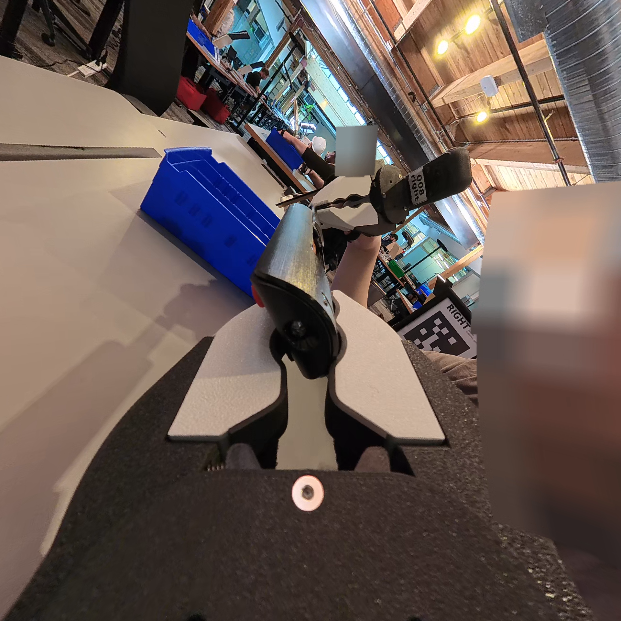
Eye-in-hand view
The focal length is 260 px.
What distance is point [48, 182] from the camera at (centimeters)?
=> 30.8 centimeters.
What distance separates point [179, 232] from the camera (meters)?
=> Around 0.430 meters.
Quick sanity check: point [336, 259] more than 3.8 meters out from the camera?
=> Nope.
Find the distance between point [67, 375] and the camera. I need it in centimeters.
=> Looks like 20.9 centimeters.
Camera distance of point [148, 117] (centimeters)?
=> It's roughly 74.1 centimeters from the lens.
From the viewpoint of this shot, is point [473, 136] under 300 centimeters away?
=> Nope.
